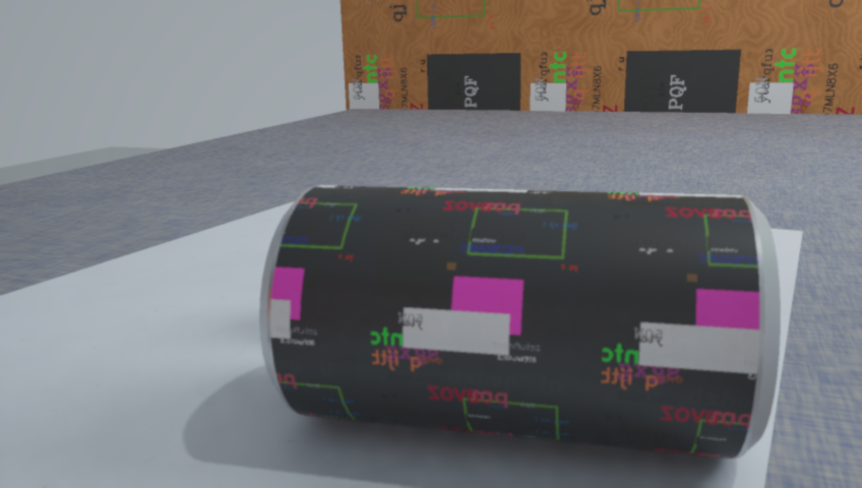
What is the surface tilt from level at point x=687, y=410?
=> Roughly 75°
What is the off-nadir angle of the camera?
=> Roughly 74°
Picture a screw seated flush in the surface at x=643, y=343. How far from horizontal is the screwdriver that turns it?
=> Roughly 15°
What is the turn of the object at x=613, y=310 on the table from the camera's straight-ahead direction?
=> Roughly 76°
